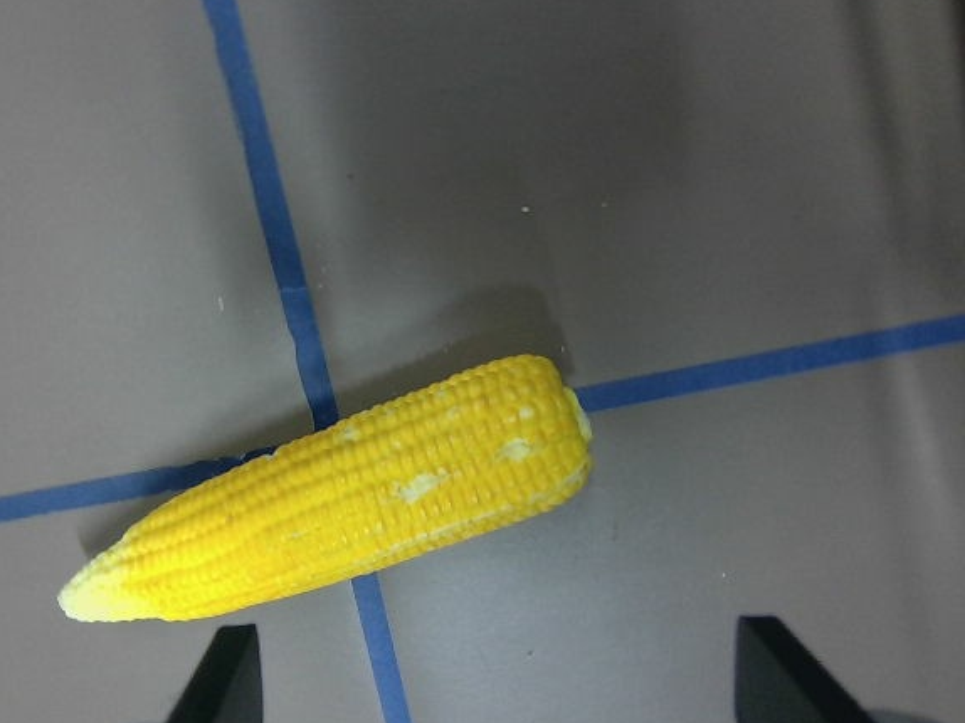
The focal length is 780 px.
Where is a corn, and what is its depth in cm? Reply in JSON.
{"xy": [478, 451], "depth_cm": 23.3}
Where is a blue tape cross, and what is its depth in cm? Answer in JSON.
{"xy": [395, 717], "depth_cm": 31.1}
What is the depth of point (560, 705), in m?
0.311
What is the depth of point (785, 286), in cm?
26.7
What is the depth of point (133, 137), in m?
0.251
